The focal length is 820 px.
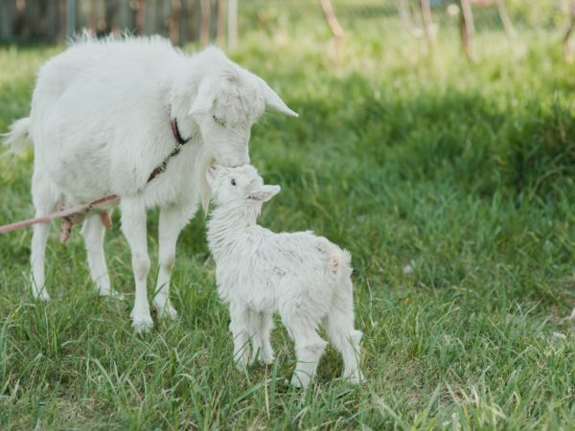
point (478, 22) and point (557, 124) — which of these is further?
point (478, 22)

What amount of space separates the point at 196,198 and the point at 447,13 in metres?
9.64

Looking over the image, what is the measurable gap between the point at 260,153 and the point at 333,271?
3392mm

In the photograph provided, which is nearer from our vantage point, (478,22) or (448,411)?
(448,411)

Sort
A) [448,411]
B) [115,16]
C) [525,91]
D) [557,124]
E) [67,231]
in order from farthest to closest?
[115,16], [525,91], [557,124], [67,231], [448,411]

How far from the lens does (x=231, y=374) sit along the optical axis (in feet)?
11.0

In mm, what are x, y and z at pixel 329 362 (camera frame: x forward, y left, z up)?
(3539, -181, -637)

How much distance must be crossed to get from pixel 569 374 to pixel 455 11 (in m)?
7.94

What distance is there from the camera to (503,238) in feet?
16.5

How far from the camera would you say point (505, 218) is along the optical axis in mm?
5180

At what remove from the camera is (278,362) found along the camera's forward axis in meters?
3.33

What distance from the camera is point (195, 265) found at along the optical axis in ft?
15.8

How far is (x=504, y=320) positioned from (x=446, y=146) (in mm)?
2469

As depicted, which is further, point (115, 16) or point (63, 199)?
point (115, 16)

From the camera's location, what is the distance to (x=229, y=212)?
11.3 ft

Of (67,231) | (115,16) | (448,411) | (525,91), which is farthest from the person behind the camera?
(115,16)

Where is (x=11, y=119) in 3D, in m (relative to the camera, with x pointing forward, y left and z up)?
(7.49, 2.54, 0.88)

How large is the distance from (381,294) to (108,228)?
1599mm

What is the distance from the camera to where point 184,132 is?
3.83 metres

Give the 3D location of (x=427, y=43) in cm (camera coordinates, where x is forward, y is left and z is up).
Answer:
(877, -151, 185)

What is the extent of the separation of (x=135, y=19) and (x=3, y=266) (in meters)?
7.52

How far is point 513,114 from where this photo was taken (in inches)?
252

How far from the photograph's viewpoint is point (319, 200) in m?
5.63
